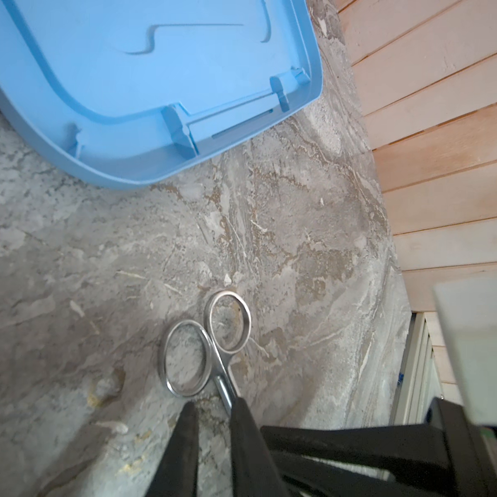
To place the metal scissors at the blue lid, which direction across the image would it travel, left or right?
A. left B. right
A
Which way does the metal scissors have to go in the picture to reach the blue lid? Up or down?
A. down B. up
B
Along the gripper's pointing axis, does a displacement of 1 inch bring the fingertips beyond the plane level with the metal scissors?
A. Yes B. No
B
